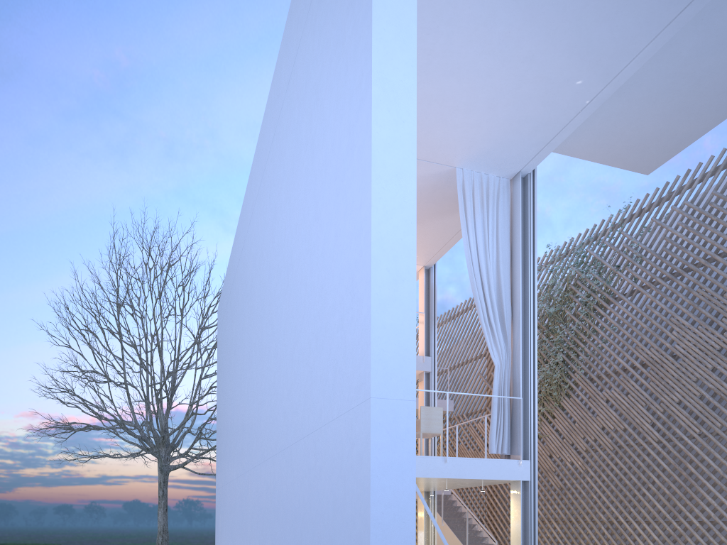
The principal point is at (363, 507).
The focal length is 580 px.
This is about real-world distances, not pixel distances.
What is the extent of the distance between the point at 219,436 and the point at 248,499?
366 cm

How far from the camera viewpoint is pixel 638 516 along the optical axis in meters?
5.77

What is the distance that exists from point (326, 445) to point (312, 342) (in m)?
0.68

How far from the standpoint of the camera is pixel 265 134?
15.9 ft

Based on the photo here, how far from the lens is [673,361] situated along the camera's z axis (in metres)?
5.44

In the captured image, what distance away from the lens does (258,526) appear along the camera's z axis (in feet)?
16.4

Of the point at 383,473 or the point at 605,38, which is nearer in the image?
the point at 383,473

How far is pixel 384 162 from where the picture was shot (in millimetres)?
2304

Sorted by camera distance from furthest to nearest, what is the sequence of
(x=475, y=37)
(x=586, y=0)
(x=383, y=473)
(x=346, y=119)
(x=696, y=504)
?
(x=696, y=504)
(x=475, y=37)
(x=586, y=0)
(x=346, y=119)
(x=383, y=473)

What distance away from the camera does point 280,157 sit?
419 cm

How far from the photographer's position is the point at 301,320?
3.47 metres

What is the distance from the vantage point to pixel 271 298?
14.8 feet

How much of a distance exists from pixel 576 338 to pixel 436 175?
2.64m

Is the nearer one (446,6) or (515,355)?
(446,6)

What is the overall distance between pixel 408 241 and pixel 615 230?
15.7 ft

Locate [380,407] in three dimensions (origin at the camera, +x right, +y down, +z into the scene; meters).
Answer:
(0.07, -0.39, 2.28)

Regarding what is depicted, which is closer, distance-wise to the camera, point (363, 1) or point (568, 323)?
point (363, 1)

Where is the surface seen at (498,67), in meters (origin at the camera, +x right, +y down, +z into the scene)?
(0.84, -2.74, 3.64)

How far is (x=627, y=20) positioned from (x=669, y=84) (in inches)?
40.4

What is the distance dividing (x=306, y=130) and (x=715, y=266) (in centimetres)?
386

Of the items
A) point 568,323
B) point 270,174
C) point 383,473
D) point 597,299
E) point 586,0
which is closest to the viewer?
point 383,473

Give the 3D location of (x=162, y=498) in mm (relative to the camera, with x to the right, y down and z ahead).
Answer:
(-5101, -223, 14858)

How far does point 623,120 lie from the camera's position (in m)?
4.44
